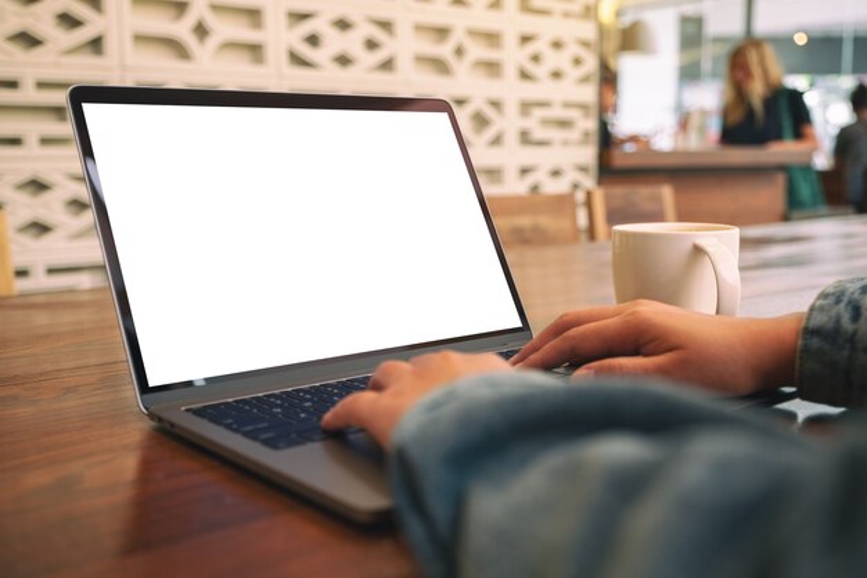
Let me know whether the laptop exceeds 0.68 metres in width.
No
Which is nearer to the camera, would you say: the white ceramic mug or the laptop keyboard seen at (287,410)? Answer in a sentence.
Comparing the white ceramic mug with the laptop keyboard seen at (287,410), the nearer to the camera is the laptop keyboard.
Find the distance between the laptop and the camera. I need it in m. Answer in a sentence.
The laptop has a depth from the camera of 0.993 metres.
